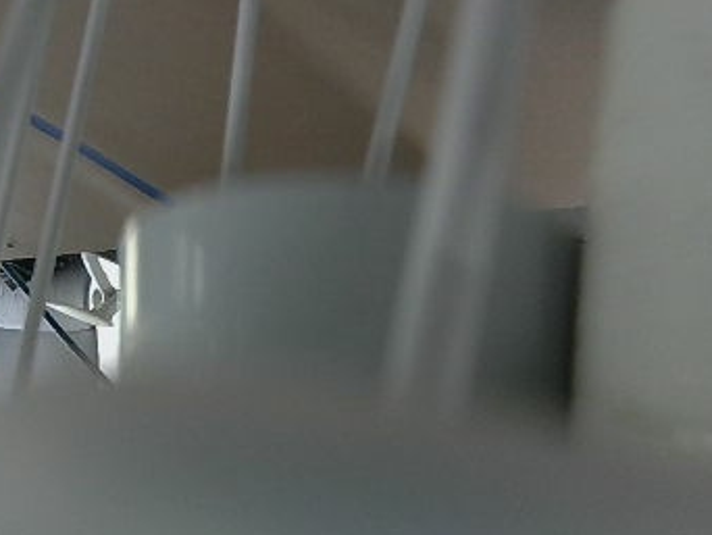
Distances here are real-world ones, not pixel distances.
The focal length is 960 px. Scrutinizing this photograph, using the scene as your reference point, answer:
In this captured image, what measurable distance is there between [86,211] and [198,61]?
7.99 inches

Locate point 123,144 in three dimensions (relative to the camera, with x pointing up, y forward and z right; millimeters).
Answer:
(54, 414, -102)

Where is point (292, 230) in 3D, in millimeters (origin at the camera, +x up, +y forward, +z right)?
(5, 124, -8)

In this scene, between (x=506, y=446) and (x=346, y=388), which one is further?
(x=346, y=388)

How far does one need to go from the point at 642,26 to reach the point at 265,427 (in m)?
0.065

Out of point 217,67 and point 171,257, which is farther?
point 217,67

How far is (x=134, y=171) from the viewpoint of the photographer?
1.453ft

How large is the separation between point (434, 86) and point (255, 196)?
0.216 meters

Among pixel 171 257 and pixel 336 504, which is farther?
pixel 171 257

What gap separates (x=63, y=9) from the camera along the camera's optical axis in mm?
308

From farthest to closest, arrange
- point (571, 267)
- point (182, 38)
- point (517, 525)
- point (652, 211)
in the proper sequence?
point (182, 38) → point (571, 267) → point (652, 211) → point (517, 525)

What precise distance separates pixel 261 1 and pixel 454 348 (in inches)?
7.96

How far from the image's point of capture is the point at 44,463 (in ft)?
0.302

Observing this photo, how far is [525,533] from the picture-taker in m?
0.081

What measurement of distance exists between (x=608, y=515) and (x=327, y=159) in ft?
1.095

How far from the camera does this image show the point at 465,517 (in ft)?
0.266

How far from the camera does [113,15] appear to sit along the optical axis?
1.007ft

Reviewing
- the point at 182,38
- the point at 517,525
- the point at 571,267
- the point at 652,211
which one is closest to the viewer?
the point at 517,525

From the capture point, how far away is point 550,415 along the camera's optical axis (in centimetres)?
12.4

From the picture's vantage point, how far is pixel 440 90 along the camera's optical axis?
324 mm

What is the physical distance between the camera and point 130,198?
47.7 centimetres

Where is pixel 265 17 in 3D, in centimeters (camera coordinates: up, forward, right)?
(7.8, 30.1, -2.8)
